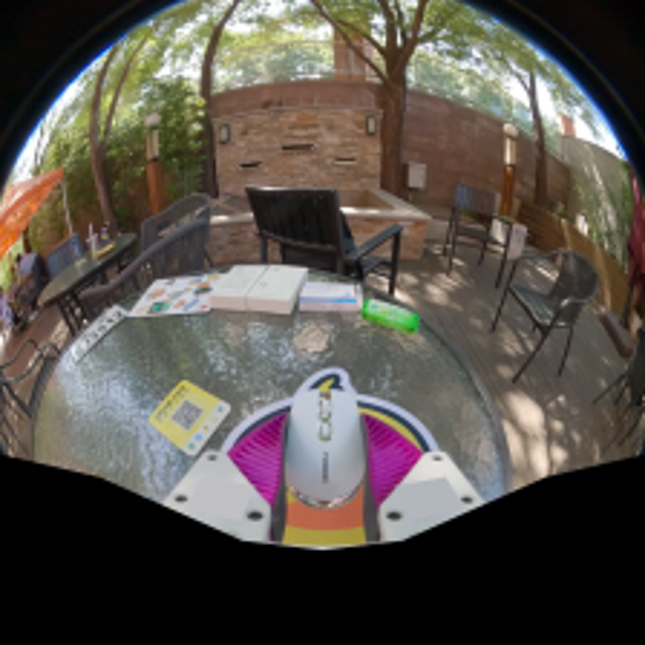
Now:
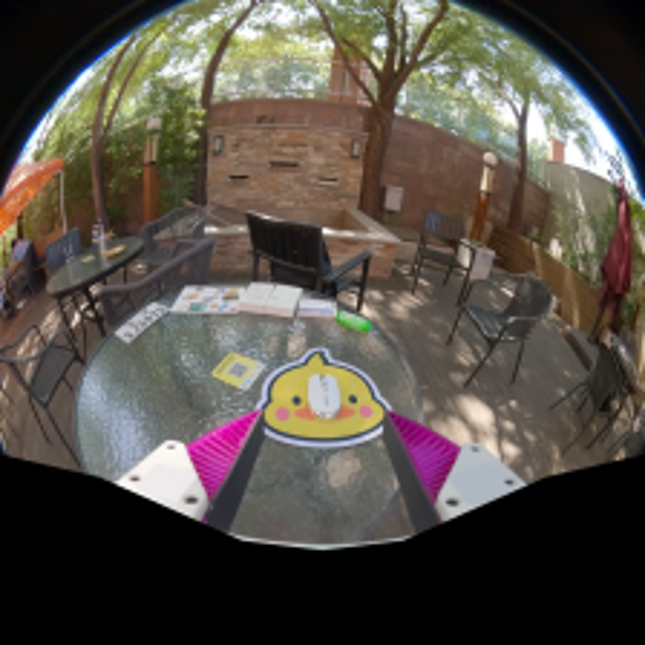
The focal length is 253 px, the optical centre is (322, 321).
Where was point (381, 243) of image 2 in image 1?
[409, 220]
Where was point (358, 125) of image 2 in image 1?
[370, 102]
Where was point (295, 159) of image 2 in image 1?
[308, 141]
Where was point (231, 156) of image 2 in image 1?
[240, 144]
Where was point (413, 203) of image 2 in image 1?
[437, 179]
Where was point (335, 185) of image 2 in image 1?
[353, 165]
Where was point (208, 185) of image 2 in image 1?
[219, 176]
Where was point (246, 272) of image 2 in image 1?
[262, 261]
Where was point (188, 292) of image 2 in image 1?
[156, 288]
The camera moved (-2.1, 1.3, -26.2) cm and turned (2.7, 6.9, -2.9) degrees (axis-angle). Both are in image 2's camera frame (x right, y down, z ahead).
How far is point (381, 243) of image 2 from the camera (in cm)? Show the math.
Same point in image 1: (409, 220)
Lens distortion: too large to triangulate
Depth by eye ≈ 255.6 cm
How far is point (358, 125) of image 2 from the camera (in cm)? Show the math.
Same point in image 1: (370, 102)
Lens distortion: too large to triangulate
Depth by eye ≈ 326.0 cm
